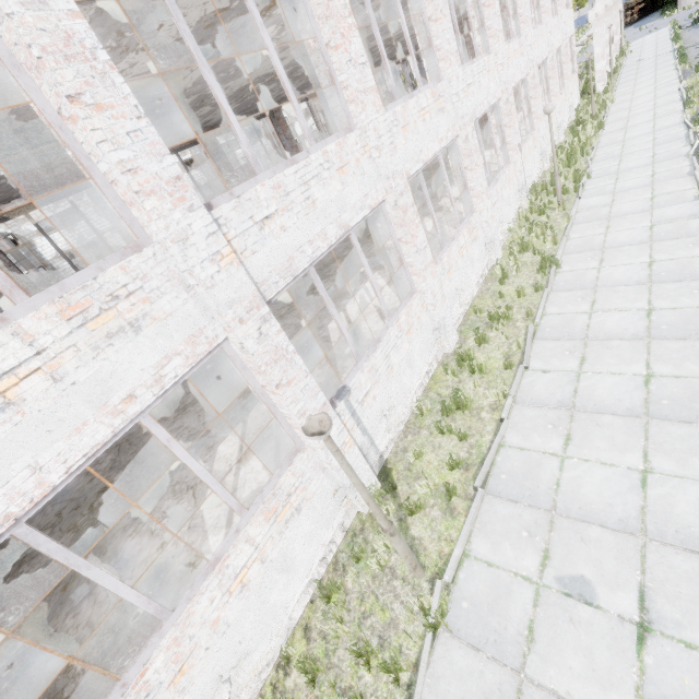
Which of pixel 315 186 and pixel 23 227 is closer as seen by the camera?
pixel 315 186

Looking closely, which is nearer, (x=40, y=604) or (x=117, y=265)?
(x=117, y=265)

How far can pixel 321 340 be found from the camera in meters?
9.82

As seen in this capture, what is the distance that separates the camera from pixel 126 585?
3697 mm

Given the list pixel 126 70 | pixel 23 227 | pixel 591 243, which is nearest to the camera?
pixel 126 70

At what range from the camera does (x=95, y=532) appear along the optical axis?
7250 mm

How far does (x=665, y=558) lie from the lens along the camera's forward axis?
4.16m

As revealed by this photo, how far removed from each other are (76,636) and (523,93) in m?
22.0

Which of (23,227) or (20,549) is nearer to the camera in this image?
(20,549)

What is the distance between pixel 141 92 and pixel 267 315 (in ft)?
22.3

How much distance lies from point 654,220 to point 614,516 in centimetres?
907

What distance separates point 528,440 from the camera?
240 inches

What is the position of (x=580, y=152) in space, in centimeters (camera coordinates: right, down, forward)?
(1049, -895, 1587)

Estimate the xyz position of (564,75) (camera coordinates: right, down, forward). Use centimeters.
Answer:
(1278, -1629, 2081)

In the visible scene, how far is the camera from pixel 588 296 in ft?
27.5

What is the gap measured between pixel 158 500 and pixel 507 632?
6.54 meters

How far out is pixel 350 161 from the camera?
6145 millimetres

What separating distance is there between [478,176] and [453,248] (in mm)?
2606

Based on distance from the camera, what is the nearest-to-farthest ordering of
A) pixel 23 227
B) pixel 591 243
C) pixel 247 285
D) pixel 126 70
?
pixel 247 285 → pixel 126 70 → pixel 591 243 → pixel 23 227

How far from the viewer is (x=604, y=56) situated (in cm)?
2303

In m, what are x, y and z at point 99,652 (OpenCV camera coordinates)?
(-3.56, 4.33, 4.99)

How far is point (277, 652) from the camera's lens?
5.09 meters

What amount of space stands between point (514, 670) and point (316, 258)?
5.85m
